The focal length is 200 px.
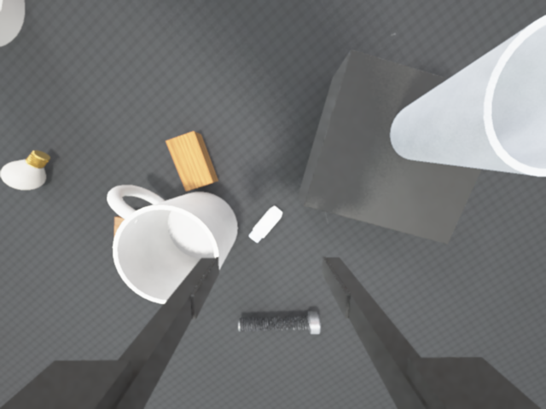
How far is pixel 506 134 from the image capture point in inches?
4.97

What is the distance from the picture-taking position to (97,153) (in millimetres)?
230

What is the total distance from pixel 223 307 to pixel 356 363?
198 millimetres

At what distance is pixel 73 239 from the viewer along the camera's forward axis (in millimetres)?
249

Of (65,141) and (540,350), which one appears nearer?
(65,141)

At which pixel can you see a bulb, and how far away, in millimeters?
(26, 171), 210 millimeters

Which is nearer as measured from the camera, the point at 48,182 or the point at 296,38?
the point at 296,38

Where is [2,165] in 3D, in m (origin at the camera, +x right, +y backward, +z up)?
(-0.312, -0.233, 0.045)

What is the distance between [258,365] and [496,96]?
1.206ft

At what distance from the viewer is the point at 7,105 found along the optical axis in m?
0.221

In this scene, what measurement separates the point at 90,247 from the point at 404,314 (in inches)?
16.09

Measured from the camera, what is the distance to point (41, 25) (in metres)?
0.207

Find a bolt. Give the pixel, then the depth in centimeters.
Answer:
(281, 323), 24.7 centimeters

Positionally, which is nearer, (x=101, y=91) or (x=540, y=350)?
(x=101, y=91)

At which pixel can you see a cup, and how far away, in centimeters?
(467, 112), 9.4 centimeters

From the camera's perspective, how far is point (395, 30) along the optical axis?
204mm

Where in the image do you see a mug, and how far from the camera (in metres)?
[168,238], 0.239 metres

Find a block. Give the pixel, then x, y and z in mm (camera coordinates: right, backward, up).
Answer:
(192, 160), at (-83, -209, 45)

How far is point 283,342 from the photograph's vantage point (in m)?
0.274

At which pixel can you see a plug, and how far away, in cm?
(265, 223), 23.3 cm

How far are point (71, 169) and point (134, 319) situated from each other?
20.3cm

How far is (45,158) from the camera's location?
0.706 ft

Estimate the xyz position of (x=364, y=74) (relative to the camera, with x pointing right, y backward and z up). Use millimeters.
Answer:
(74, -163, 105)
